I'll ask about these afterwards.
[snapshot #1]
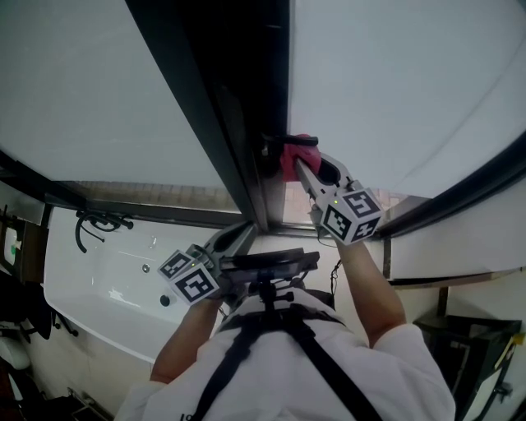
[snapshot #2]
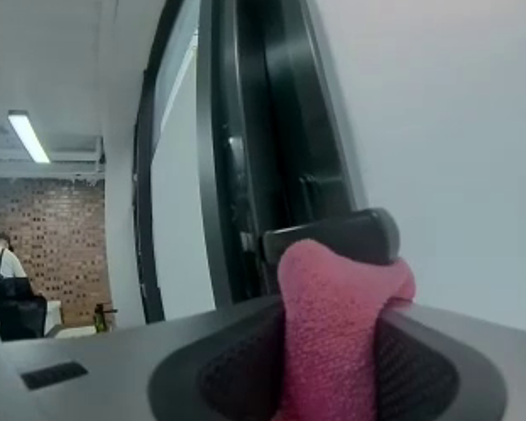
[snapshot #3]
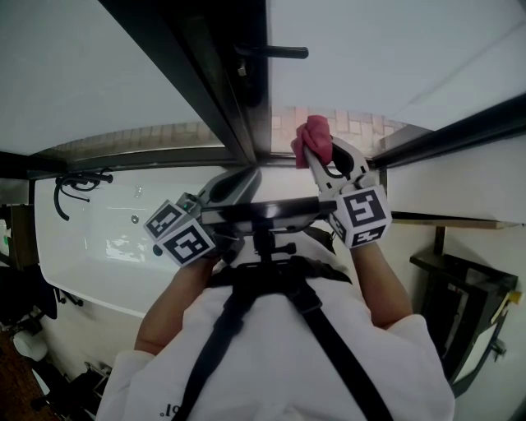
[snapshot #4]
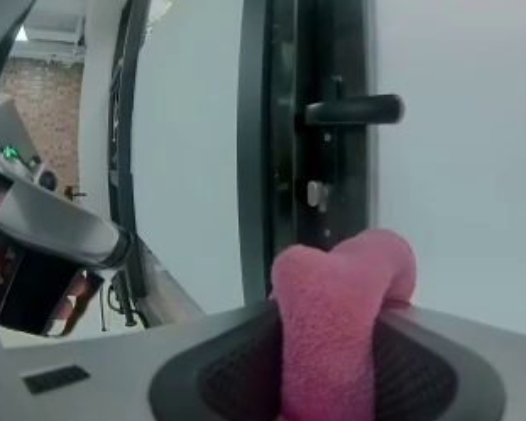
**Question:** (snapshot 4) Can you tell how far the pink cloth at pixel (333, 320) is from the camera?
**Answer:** Around 0.09 meters.

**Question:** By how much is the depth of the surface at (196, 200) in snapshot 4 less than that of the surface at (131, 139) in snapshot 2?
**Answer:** 1.88 meters.

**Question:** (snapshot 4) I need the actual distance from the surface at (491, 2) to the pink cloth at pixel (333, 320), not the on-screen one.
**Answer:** Around 0.30 meters.

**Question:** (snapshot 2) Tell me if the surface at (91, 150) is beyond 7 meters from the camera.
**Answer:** No.

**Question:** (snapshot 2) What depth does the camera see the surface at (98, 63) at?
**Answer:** Around 1.75 meters.

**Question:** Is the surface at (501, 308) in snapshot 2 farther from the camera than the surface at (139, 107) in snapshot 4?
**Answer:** No.

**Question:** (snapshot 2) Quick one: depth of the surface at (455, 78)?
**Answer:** Around 0.11 meters.

